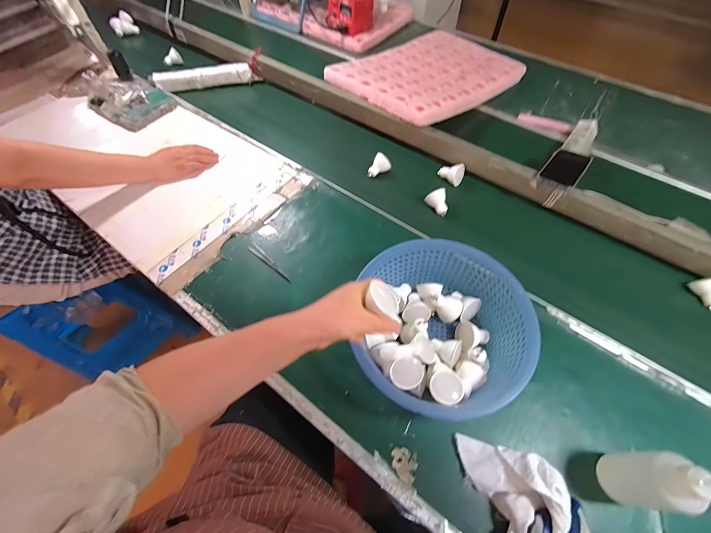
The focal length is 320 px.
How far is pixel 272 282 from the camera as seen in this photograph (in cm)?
61.5

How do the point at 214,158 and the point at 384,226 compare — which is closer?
the point at 384,226

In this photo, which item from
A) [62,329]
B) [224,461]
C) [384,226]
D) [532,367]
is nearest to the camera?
[532,367]

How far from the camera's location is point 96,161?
25.98 inches

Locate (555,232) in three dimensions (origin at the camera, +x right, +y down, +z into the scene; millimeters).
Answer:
(471, -81, 743)

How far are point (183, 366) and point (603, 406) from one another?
611mm

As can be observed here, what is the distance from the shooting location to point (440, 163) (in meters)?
0.790

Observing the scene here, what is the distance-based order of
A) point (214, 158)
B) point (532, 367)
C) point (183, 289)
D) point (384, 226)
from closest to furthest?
point (532, 367) < point (183, 289) < point (384, 226) < point (214, 158)

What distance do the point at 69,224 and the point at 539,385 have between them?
3.518 feet

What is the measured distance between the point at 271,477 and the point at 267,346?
0.271 metres

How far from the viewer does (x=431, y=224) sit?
0.797 metres

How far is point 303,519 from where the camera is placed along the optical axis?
376 mm

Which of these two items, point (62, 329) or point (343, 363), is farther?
point (62, 329)

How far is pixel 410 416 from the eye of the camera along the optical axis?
48.8cm

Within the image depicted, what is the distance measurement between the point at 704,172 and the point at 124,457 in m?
1.235

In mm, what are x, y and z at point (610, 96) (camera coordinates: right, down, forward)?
(783, -524, 968)

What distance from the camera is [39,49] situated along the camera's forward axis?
1077 millimetres

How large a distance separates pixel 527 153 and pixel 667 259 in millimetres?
435

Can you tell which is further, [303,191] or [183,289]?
[303,191]

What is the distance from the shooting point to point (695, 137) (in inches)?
33.65

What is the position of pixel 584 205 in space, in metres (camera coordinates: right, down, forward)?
(0.479, -0.128, 0.661)

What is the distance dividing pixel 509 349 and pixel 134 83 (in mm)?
1215

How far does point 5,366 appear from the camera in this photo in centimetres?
124.8
